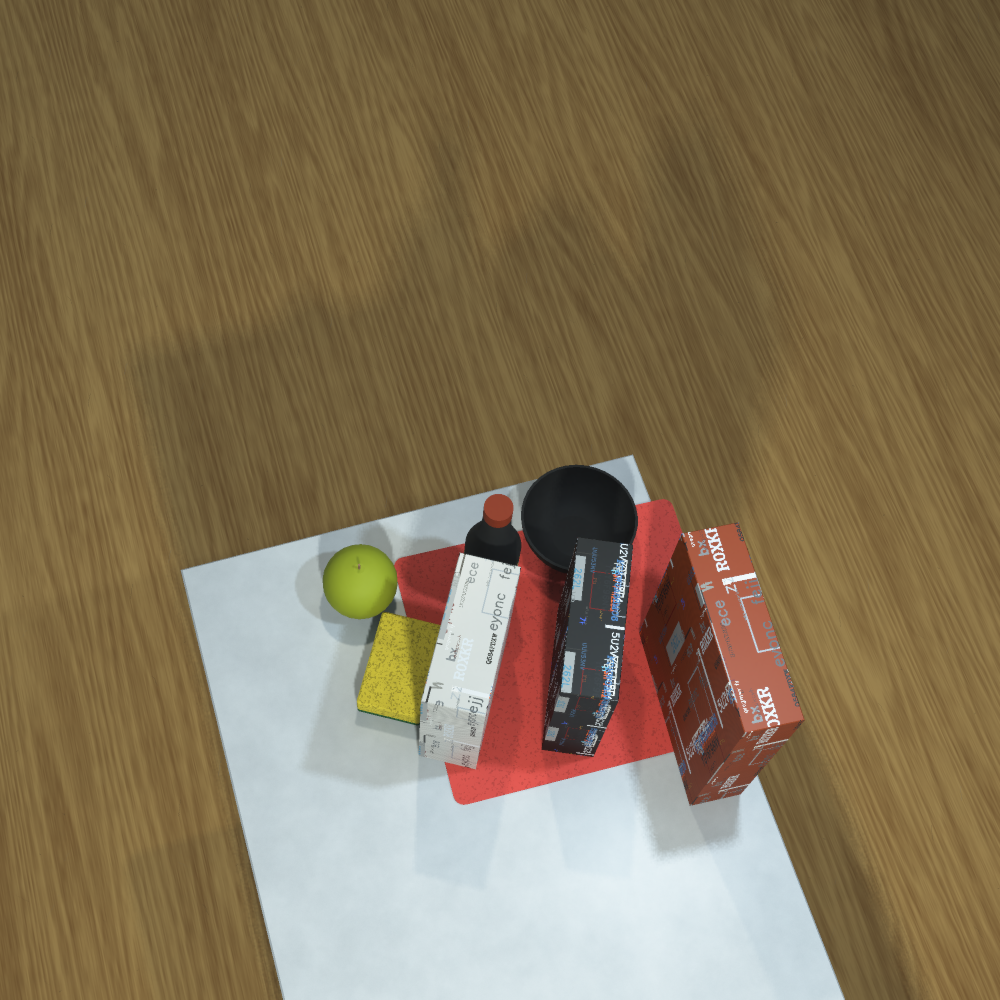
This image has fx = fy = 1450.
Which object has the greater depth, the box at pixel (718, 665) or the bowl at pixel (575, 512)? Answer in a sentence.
The bowl is further.
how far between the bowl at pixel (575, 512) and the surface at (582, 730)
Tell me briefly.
1.0 ft or so.
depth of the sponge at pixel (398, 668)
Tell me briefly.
Around 5.2 ft.
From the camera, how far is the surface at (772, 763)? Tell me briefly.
7.3 ft or so.
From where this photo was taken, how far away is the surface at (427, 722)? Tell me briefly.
Around 4.8 ft.
